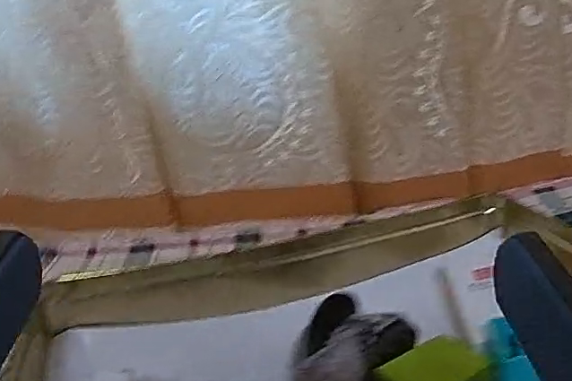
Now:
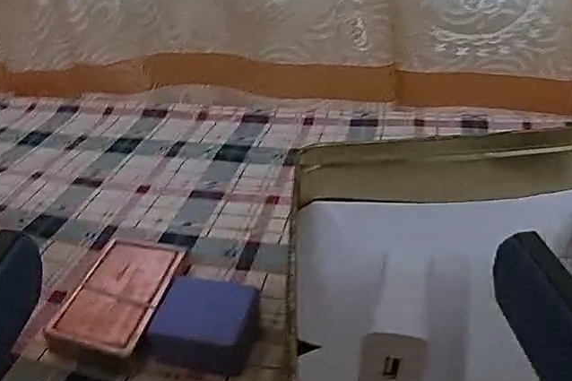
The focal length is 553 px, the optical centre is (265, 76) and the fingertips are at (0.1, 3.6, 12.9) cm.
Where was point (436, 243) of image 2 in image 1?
[177, 358]
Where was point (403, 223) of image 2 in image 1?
[146, 343]
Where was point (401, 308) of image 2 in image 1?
out of view
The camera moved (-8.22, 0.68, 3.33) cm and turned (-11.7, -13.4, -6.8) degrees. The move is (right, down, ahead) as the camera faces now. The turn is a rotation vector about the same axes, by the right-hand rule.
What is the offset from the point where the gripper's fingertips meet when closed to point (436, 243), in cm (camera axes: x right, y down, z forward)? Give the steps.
Same point in image 1: (177, 358)
Lens distortion: too large to triangulate
Estimated depth ~ 25.9 cm
Right of the camera ~ 8.6 cm
Down from the camera ~ 8.4 cm
Offset = (right, down, depth) - fingertips = (8.6, 8.4, 25.9) - (0.1, 3.6, 12.9) = (8.5, 4.8, 13.0) cm
Would the fingertips close on that exact spot? no
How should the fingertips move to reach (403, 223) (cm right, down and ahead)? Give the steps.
Same point in image 1: (146, 343)
Lens distortion: too large to triangulate
Estimated depth ~ 27.3 cm
Right of the camera ~ 7.1 cm
Down from the camera ~ 7.6 cm
Offset = (right, down, depth) - fingertips = (7.1, 7.6, 27.3) - (0.1, 3.6, 12.9) = (7.0, 4.0, 14.4) cm
Would the fingertips close on that exact spot? no
